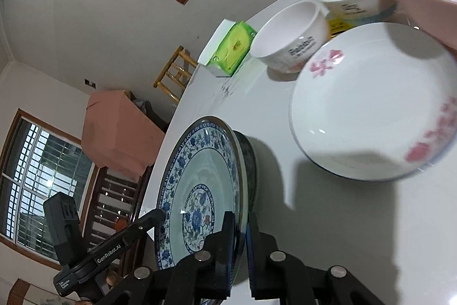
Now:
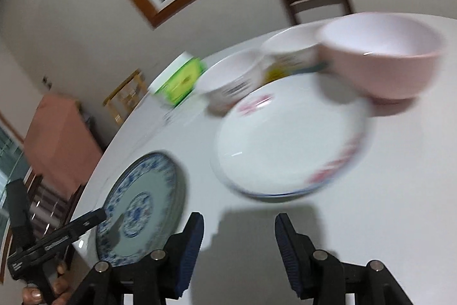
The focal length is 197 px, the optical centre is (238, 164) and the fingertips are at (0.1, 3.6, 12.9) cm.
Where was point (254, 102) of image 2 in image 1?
[324, 60]
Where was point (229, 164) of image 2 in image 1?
[308, 137]
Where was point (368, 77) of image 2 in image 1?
[447, 27]
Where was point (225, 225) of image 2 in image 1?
[309, 214]
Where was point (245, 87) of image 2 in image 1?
[310, 44]
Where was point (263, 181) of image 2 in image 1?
[352, 159]
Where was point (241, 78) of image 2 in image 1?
[304, 35]
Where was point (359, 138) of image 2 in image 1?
[453, 103]
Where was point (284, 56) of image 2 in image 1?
[343, 5]
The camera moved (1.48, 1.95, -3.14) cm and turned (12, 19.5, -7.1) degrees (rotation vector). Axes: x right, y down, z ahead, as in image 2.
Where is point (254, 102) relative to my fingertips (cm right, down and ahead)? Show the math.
In image 1: (324, 60)
Lens distortion: too large to triangulate
Depth by eye ≈ 25.3 cm
Right of the camera ≈ 2.1 cm
Down from the camera ≈ -8.2 cm
From the fingertips = (right, down, depth) − fingertips = (2.1, -8.2, 25.3) − (0.1, 3.6, 12.9) = (2.0, -11.8, 12.4) cm
Between the fingers? no
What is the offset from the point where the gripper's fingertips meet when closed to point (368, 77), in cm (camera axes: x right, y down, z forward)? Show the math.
In image 1: (447, 27)
Lens distortion: too large to triangulate
Depth by eye ≈ 13.8 cm
Right of the camera ≈ 11.8 cm
Down from the camera ≈ -7.9 cm
From the fingertips = (right, down, depth) − fingertips = (11.8, -7.9, 13.8) − (0.1, 3.6, 12.9) = (11.7, -11.5, 0.9) cm
Between the fingers? no
